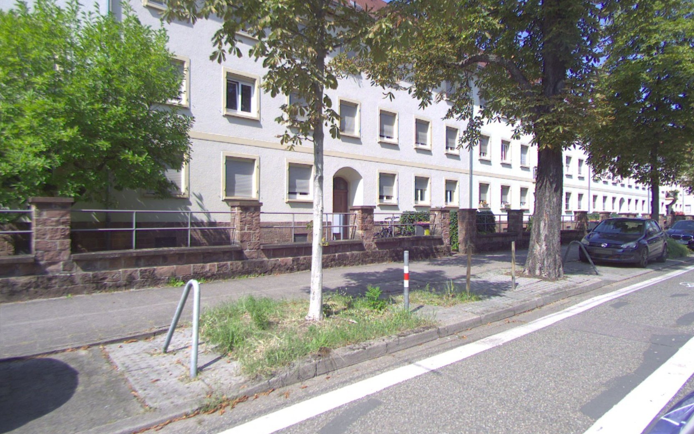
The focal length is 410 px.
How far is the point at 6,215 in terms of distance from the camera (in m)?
8.01

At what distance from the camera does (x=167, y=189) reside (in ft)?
36.9

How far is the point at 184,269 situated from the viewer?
8.14 m

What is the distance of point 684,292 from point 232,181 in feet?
43.8

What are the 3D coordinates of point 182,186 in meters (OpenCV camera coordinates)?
(-5.68, -1.01, 14.19)

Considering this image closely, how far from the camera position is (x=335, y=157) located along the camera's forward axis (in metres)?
18.5

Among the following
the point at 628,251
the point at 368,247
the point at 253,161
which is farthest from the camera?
the point at 253,161

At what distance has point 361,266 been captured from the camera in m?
10.7

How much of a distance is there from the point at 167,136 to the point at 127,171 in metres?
1.42

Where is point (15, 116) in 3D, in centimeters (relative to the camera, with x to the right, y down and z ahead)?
(-567, -166, 697)

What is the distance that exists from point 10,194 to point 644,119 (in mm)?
22363

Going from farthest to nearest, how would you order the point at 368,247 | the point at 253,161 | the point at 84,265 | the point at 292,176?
the point at 292,176
the point at 253,161
the point at 368,247
the point at 84,265

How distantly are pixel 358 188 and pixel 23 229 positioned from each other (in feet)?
47.1

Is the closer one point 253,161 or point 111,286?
point 111,286

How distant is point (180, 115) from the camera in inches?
552

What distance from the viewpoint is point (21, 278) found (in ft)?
21.2

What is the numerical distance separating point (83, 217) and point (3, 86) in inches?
182

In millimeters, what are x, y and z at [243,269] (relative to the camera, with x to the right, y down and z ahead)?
(-2254, 1103, 8968)

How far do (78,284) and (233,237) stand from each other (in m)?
3.13

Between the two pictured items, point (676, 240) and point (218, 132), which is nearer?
point (218, 132)

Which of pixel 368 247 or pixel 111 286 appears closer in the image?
pixel 111 286

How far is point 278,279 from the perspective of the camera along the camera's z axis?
867 centimetres

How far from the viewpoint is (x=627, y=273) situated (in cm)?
1065
